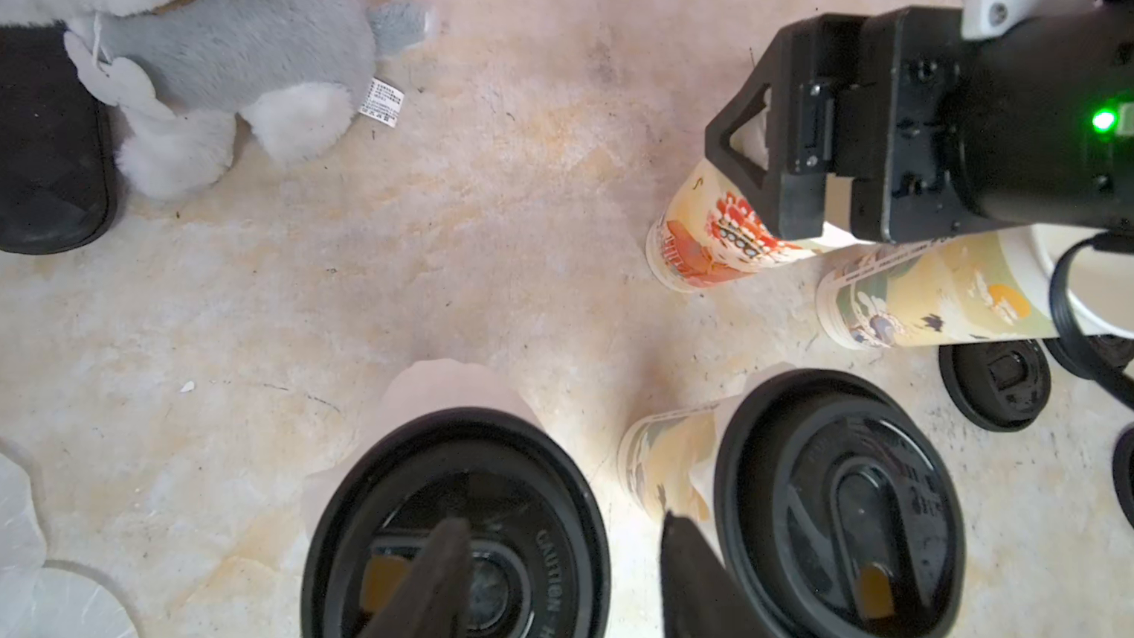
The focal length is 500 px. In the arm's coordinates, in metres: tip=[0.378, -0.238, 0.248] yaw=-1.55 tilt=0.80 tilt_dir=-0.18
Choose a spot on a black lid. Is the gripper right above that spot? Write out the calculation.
Black lid: pixel (552, 578)
Where the gripper would land: (527, 508)
Gap right in the picture ≈ 0.008 m
Gap up in the picture ≈ -0.017 m
Picture right, in the arm's axes = (cos(yaw), sin(yaw)) = (cos(-1.55), sin(-1.55)) = (0.021, -1.000)
Picture up, in the arm's axes = (-sin(yaw), cos(yaw)) = (1.000, 0.021)
Move = gap right × picture right + gap up × picture up = 0.008 × (0.021, -1.000) + (-0.017) × (1.000, 0.021) = (-0.017, -0.008) m
Target = tip + move = (0.378, -0.238) + (-0.017, -0.008) = (0.361, -0.246) m
Length of the move = √((-0.017)² + (-0.008)²) = 0.019 m
Lined up (within 0.02 m)? 0.019 < 0.02, so yes
